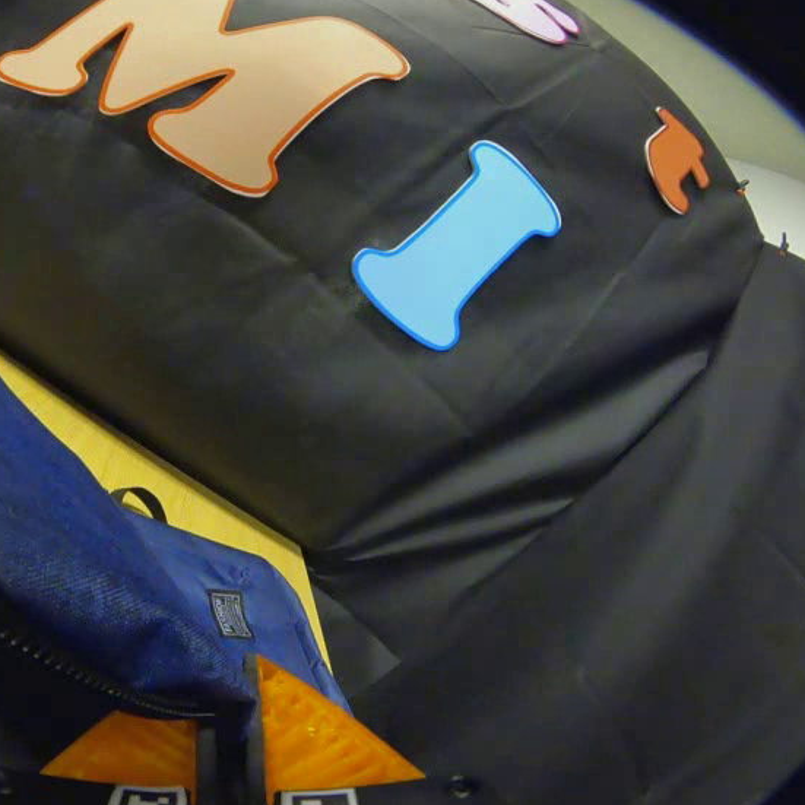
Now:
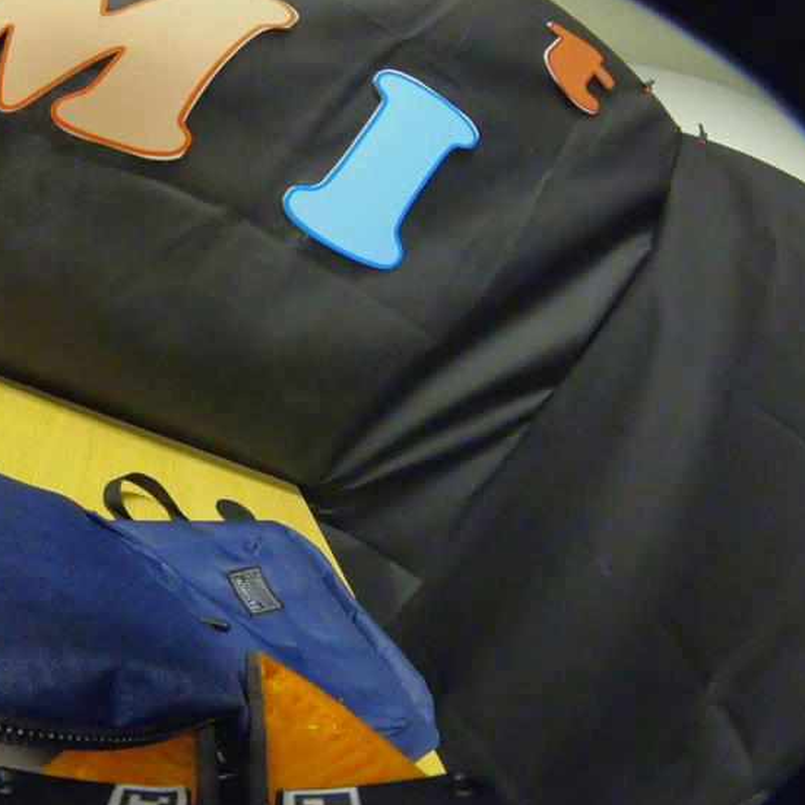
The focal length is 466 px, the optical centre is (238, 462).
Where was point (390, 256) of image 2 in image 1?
[445, 338]
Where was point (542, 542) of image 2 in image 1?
[526, 646]
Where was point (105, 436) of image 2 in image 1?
[125, 456]
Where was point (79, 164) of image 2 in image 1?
[163, 183]
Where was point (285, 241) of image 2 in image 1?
[345, 303]
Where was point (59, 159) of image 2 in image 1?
[144, 174]
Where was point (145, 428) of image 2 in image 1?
[164, 459]
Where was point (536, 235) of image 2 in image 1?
[596, 338]
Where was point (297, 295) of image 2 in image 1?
[345, 359]
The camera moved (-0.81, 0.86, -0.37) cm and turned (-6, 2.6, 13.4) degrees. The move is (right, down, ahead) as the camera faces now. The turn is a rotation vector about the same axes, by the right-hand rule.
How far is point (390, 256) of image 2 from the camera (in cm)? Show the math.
Match in image 1: (445, 338)
Lens distortion: too large to triangulate
Depth by eye ≈ 46.3 cm
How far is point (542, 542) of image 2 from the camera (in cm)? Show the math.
Match in image 1: (526, 646)
Lens distortion: too large to triangulate
Depth by eye ≈ 64.2 cm
